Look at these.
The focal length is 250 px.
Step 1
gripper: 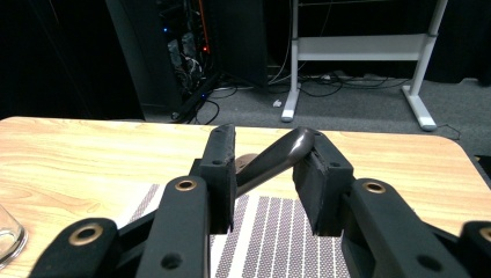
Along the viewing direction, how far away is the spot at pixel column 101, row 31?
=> 1.18 m
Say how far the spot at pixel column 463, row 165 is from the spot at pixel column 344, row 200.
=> 0.30 m
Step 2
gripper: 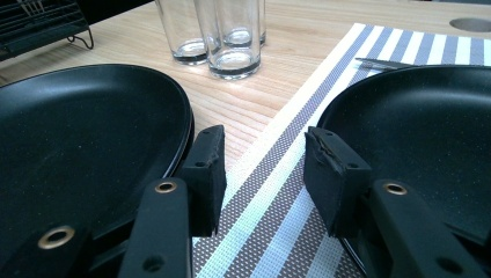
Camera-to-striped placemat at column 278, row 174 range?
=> 0.17 m
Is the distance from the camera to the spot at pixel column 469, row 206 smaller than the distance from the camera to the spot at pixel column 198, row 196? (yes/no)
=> no
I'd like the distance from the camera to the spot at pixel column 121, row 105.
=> 0.21 m
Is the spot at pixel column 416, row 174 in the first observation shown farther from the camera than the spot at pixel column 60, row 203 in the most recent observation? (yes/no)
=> yes
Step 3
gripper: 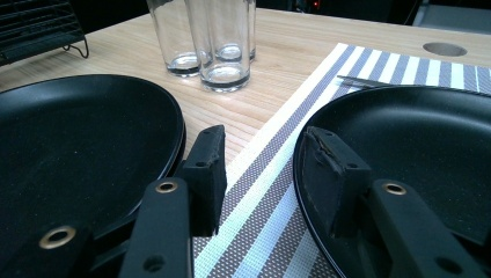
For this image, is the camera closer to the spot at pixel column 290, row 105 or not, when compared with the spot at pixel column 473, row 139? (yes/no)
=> no
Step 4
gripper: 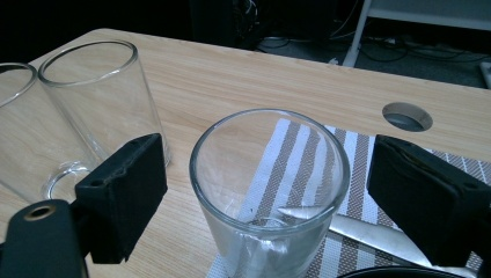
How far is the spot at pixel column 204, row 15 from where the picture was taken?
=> 1.38 m
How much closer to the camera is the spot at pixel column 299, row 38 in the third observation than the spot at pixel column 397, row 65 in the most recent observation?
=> 1.12 m
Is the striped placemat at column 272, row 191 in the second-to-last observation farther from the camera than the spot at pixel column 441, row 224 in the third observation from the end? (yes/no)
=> yes
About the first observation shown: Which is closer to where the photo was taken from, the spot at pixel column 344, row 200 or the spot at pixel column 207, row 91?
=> the spot at pixel column 344, row 200
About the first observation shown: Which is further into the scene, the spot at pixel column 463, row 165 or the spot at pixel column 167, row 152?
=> the spot at pixel column 167, row 152
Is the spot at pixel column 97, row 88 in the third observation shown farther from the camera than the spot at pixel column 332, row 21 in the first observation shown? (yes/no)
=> no
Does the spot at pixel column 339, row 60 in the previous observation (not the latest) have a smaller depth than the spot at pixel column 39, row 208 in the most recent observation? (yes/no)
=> no
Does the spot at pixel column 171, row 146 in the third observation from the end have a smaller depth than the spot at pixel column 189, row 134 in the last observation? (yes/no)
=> yes
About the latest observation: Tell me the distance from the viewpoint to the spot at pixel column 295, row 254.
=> 0.10 m
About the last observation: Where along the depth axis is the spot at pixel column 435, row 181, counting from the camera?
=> 0.07 m
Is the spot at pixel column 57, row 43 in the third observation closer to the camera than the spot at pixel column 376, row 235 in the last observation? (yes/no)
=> no
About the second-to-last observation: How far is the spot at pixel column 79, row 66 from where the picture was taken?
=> 0.35 m
